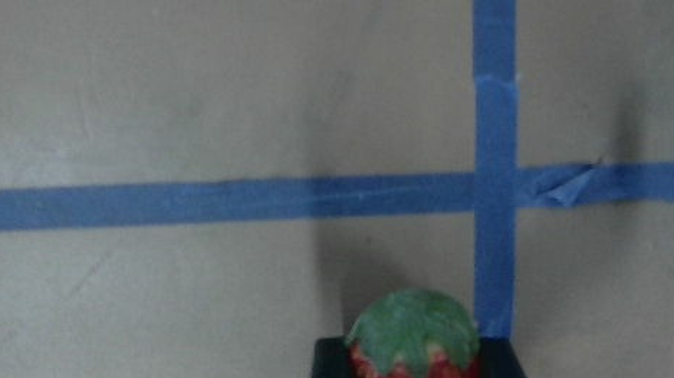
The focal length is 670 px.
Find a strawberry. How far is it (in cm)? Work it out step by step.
Position in the image: (411, 342)
Endpoints: (352, 367), (477, 367)
Size in pixels = 477 - 352 = 125 px
True size ≈ 2.5 cm
Depth = focal length * true size / size in pixels = 670 * 2.5 / 125 = 13.4 cm
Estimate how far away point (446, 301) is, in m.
0.144
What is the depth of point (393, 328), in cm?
13.5
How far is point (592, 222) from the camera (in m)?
0.161
